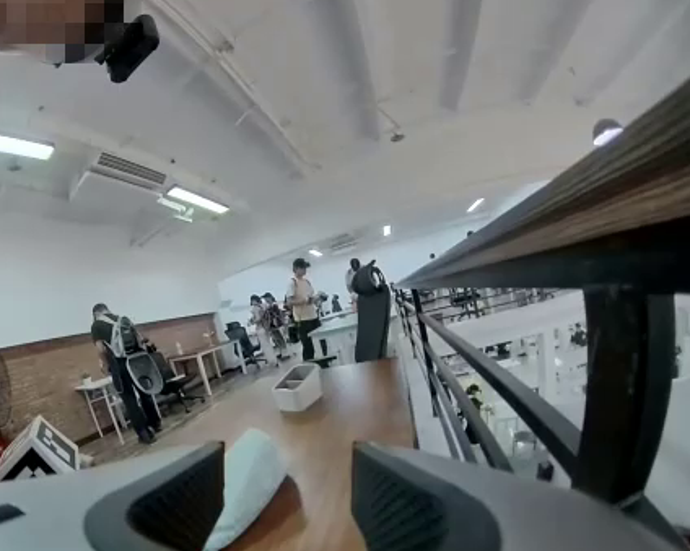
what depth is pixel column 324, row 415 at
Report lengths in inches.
19.2 in
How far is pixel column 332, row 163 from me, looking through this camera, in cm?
436.5 cm
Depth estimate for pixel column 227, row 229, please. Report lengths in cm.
464.4 cm
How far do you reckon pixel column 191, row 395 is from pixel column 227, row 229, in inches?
129.7 in
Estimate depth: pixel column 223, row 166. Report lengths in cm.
333.5 cm
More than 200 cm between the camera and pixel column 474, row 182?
yes
